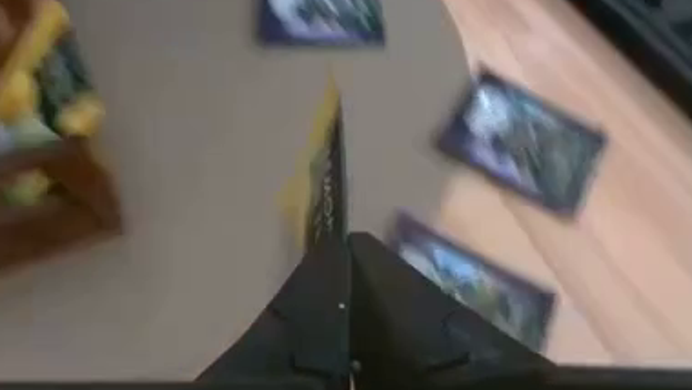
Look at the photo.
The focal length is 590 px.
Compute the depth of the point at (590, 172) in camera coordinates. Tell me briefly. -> Maybe 0.307 m.
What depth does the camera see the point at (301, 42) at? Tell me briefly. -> It's roughly 0.328 m from the lens.
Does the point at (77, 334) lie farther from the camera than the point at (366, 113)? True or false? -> false
